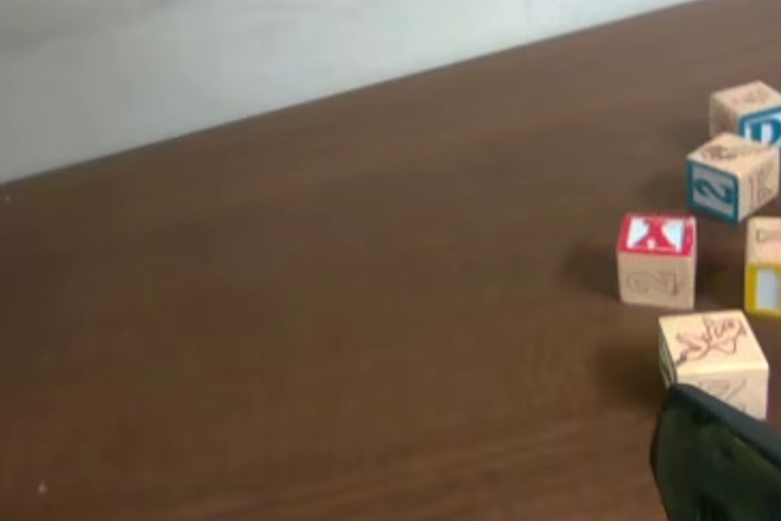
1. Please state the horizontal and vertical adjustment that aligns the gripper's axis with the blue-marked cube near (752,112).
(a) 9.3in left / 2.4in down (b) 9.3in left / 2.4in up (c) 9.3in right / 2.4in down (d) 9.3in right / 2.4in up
c
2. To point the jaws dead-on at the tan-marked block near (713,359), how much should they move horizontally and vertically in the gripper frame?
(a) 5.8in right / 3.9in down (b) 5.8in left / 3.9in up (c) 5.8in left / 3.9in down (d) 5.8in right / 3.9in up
a
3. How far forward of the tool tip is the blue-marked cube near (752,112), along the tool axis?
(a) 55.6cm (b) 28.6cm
b
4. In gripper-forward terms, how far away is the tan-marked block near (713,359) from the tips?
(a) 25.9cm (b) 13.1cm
b
